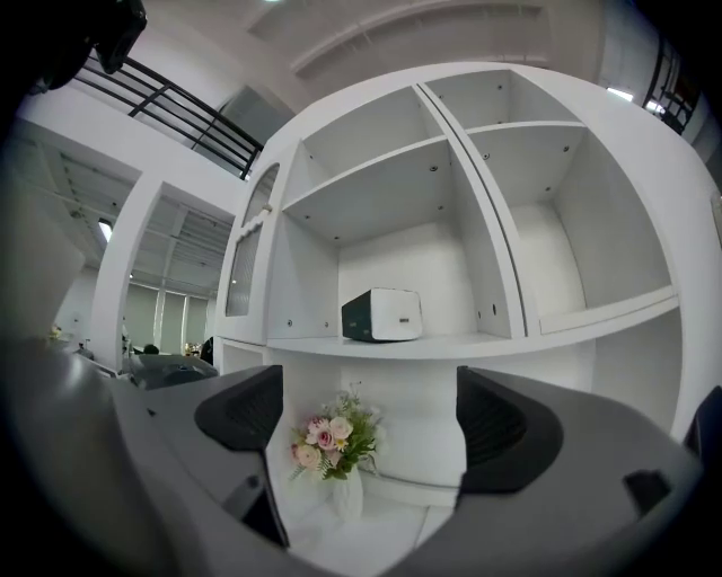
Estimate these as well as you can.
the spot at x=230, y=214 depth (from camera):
52.9 in
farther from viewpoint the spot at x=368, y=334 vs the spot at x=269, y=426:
the spot at x=368, y=334
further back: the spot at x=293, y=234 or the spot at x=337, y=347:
the spot at x=293, y=234
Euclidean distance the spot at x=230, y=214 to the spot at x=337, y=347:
74.0 in
